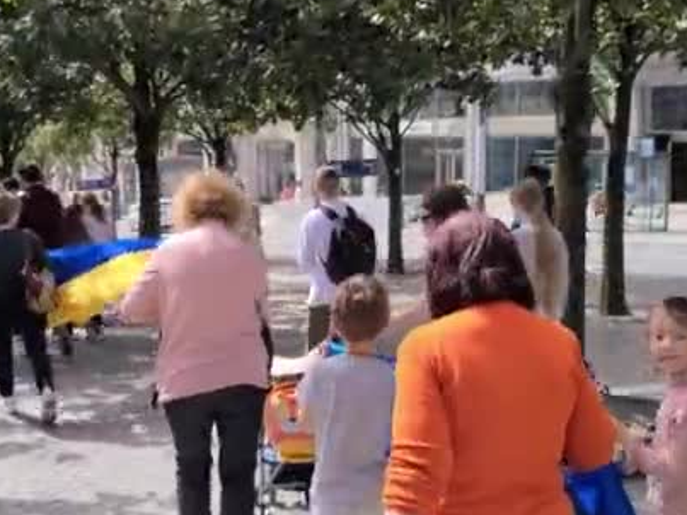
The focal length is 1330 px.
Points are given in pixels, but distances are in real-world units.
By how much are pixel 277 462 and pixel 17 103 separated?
39.1ft

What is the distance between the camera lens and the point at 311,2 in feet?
37.7

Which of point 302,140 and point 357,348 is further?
point 302,140

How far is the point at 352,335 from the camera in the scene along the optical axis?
14.7 ft

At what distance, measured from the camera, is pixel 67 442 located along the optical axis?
8575mm

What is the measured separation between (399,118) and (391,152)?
0.99 meters

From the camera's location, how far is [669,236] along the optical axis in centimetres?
3263

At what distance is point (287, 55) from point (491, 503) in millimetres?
9830

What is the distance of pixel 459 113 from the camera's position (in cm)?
1961

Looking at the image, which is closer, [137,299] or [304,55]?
[137,299]

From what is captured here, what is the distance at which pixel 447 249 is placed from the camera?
302 centimetres

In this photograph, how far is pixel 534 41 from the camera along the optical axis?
12.8 meters

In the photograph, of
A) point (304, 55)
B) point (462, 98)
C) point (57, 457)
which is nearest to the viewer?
point (57, 457)

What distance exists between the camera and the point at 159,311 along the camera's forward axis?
16.8 feet

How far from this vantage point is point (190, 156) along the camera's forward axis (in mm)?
52442

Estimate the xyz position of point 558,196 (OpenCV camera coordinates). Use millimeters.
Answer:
(1425, -402, 8871)

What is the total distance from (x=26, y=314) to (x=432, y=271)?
6490mm

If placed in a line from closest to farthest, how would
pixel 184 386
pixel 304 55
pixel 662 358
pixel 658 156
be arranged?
pixel 662 358, pixel 184 386, pixel 304 55, pixel 658 156

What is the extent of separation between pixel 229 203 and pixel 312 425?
1103mm

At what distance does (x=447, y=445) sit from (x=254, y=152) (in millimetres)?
71396

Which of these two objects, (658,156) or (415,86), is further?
(658,156)

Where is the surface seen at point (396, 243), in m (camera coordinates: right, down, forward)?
(0.86, -0.24, 21.75)

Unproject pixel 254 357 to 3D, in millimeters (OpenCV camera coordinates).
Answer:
(-348, 391, 5206)
